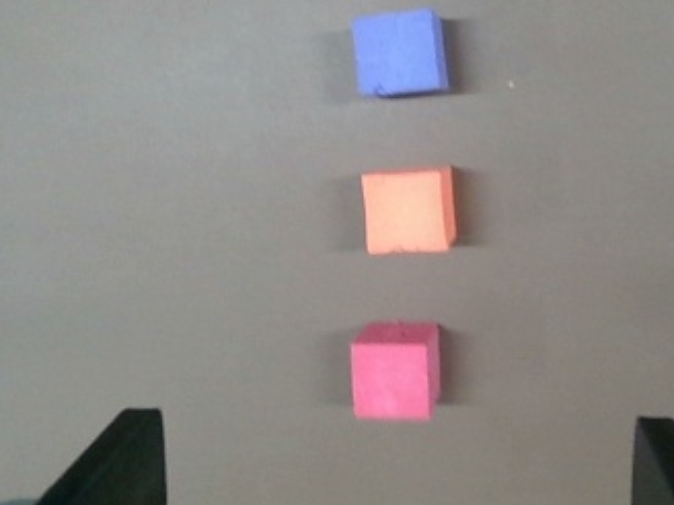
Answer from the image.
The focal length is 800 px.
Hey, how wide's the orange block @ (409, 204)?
roughly 0.06 m

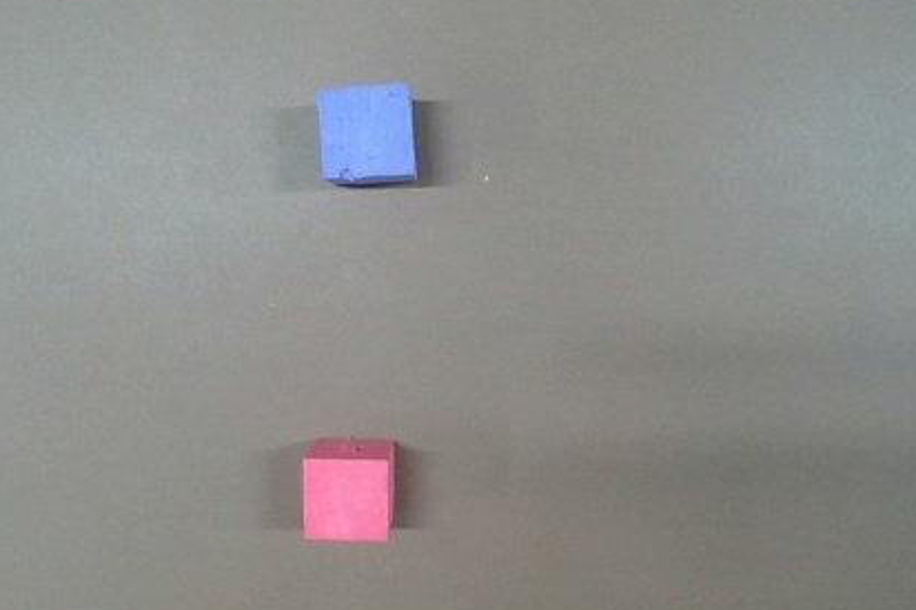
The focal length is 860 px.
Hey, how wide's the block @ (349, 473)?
roughly 0.06 m

